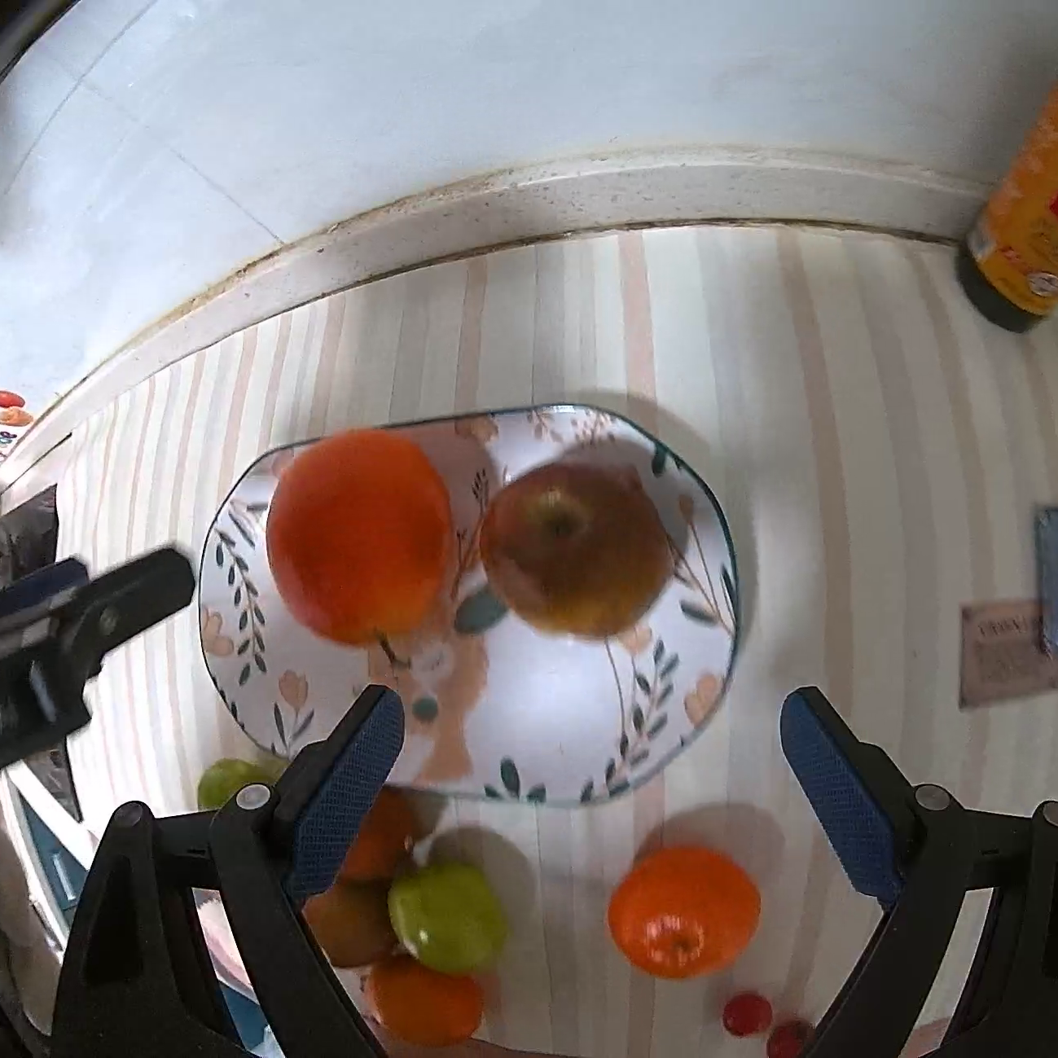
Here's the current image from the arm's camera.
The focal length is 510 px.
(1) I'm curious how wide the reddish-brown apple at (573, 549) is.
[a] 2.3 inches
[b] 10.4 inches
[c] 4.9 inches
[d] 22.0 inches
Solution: [a] 2.3 inches
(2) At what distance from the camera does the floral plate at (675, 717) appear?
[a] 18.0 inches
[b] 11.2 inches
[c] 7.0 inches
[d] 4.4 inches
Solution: [c] 7.0 inches
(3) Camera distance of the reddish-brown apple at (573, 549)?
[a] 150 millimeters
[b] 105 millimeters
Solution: [a] 150 millimeters
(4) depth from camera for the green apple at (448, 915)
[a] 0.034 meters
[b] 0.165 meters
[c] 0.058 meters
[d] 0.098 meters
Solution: [b] 0.165 meters
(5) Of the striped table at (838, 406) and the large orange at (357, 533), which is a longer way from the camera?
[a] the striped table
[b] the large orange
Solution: [a] the striped table
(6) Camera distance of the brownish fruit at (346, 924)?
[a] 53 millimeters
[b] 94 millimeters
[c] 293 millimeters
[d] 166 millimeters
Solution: [d] 166 millimeters
